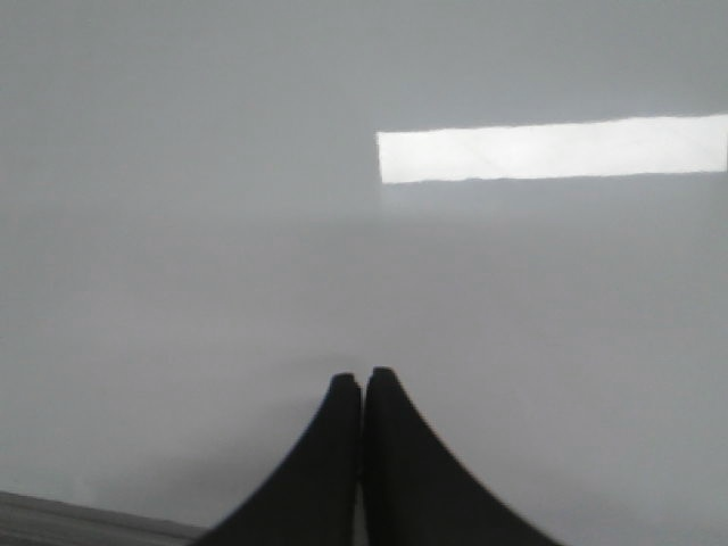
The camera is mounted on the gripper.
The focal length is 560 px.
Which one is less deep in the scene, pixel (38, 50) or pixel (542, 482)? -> pixel (542, 482)
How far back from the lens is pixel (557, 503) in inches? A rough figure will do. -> 5
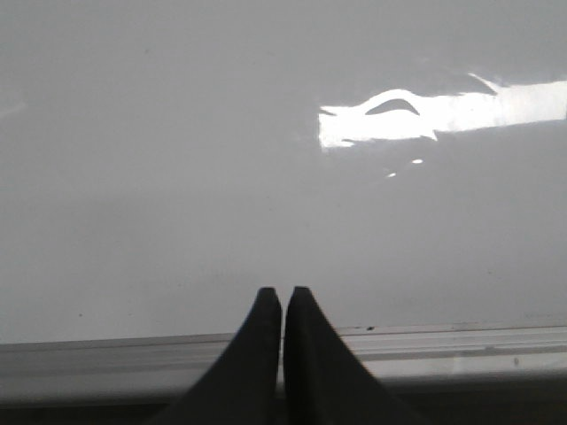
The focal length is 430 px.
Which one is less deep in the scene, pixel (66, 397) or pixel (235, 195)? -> pixel (66, 397)
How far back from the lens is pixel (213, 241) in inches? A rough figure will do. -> 7
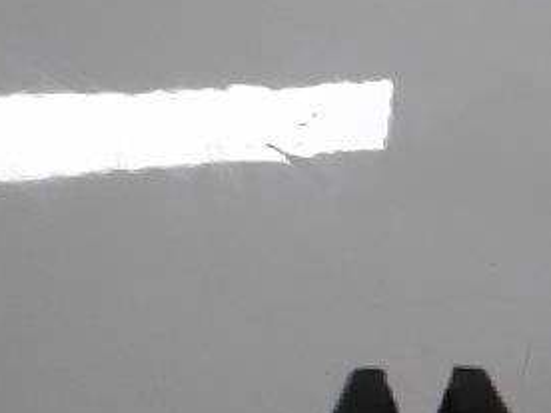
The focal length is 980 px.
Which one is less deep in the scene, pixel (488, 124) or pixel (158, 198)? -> pixel (158, 198)
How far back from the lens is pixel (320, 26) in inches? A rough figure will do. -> 13
